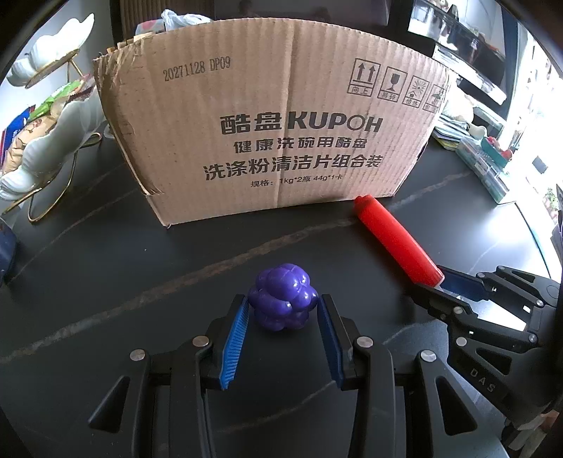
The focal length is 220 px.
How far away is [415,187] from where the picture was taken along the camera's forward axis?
22.3 centimetres

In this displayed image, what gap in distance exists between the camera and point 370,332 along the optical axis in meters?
0.139

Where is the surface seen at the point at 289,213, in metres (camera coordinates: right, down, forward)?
(0.006, -0.028, 0.189)

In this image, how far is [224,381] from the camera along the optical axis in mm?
67

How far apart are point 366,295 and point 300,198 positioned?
0.096 meters

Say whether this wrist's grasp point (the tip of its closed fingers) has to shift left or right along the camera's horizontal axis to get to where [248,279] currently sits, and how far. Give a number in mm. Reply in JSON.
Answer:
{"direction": "left", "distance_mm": 25}

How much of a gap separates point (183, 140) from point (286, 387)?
164 mm

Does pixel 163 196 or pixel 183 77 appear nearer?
pixel 183 77

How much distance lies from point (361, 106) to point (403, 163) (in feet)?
0.261

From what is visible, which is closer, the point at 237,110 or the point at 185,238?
the point at 237,110

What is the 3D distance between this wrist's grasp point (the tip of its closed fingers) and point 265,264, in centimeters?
4.1

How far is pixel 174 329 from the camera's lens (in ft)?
0.435

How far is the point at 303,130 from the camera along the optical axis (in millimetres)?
120

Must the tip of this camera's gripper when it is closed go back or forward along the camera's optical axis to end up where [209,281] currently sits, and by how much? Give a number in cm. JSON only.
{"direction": "forward", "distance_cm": 2.3}

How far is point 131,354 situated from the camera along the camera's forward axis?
2.46 inches

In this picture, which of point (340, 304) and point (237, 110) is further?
point (340, 304)

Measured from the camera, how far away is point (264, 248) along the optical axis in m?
0.170

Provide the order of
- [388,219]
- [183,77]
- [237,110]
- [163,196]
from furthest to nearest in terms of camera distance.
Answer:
[388,219]
[163,196]
[237,110]
[183,77]

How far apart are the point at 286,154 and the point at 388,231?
0.102 metres

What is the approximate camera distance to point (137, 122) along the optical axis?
8.4 cm

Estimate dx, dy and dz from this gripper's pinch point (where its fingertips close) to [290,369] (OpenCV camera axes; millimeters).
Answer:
(6, 47, -6)

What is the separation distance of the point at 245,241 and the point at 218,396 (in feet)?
0.389

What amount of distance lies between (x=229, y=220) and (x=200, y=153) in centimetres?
7.3

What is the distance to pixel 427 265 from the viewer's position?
14.3 centimetres

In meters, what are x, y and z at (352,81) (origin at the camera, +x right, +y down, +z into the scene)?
(0.039, -0.091, 0.091)

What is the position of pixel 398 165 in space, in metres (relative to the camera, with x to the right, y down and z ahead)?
(0.102, -0.070, 0.163)

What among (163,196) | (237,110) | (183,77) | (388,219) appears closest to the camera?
(183,77)
